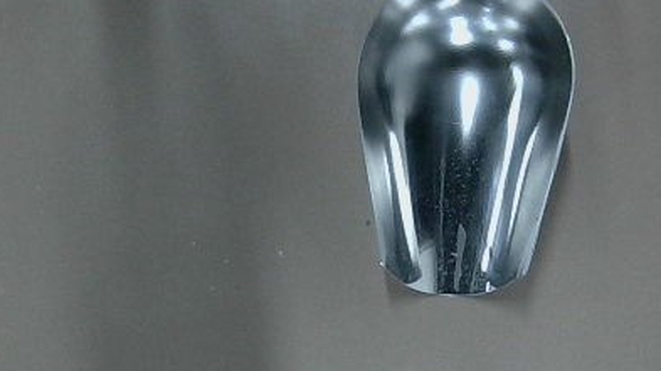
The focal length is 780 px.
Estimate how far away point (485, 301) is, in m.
0.378
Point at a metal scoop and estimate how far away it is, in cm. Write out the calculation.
Location: (468, 64)
Edge pixels: (359, 86), (572, 86)
Size in the image = 572 - 359 = 213 px
True size ≈ 9.4 cm
Distance from the camera = focal length × true size / size in the image = 780 × 9.4 / 213 = 34.4 cm
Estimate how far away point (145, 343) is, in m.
0.383
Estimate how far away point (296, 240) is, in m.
0.381
